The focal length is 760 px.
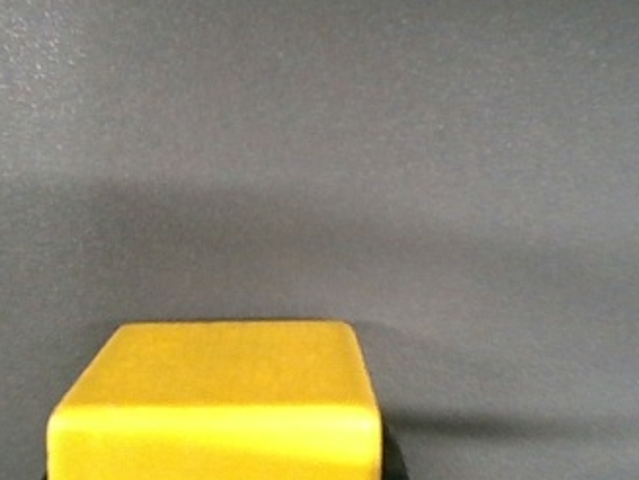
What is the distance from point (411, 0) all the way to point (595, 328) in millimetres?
82

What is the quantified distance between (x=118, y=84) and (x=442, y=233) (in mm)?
77

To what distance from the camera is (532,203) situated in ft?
0.547

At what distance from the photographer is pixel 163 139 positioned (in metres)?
0.161

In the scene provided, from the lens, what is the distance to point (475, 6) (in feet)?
0.527

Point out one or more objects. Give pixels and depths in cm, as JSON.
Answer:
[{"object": "cube", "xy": [215, 469], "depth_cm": 10.9}]

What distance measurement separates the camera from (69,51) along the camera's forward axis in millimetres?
158

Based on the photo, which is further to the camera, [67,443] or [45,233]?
[45,233]

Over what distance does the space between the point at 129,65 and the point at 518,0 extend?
0.084 meters

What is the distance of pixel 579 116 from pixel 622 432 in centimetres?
7.1

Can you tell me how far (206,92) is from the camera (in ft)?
0.526

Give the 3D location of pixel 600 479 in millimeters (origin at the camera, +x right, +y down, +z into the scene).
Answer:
(63, 54, 176)

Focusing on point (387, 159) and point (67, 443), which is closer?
point (67, 443)

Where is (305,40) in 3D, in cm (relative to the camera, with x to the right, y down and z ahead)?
(-0.3, -4.3, 16.0)

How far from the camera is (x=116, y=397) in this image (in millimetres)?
113

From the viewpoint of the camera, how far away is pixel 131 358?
13.4 centimetres

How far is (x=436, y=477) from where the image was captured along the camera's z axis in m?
0.174
